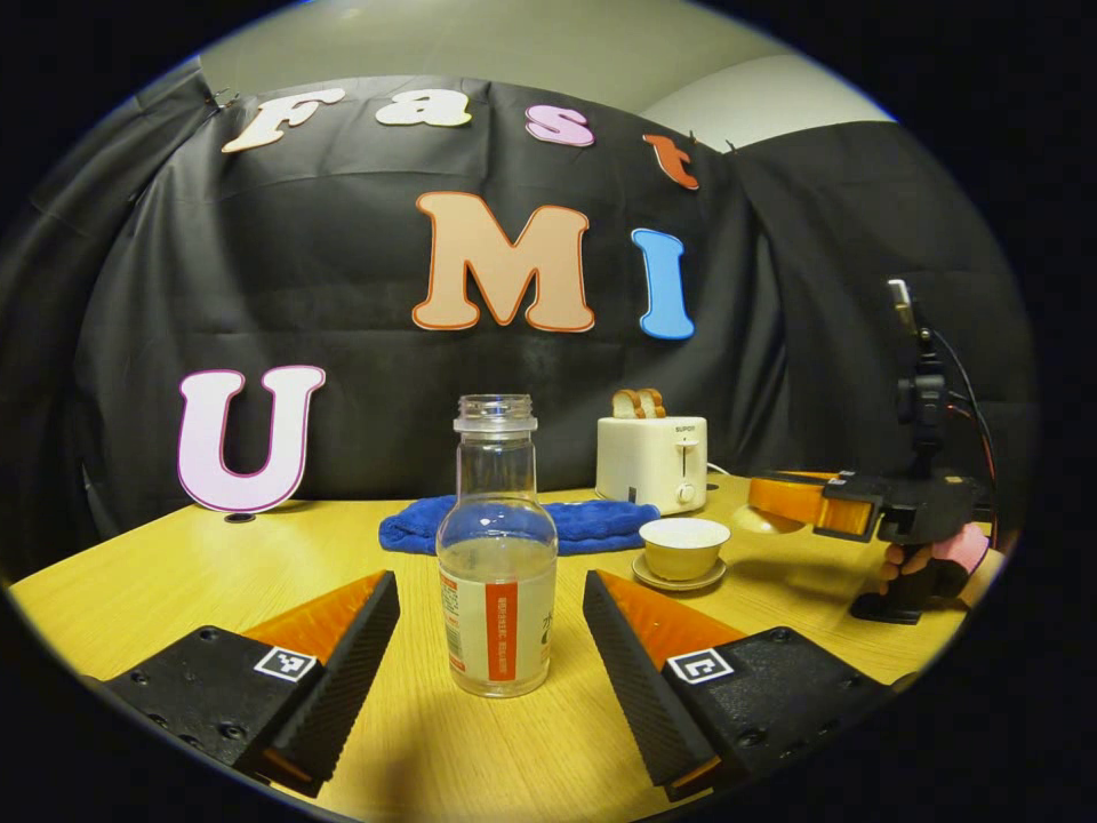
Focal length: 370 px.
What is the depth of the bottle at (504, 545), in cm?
16.4
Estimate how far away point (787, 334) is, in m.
0.732
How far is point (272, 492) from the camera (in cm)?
50.2
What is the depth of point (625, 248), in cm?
67.9
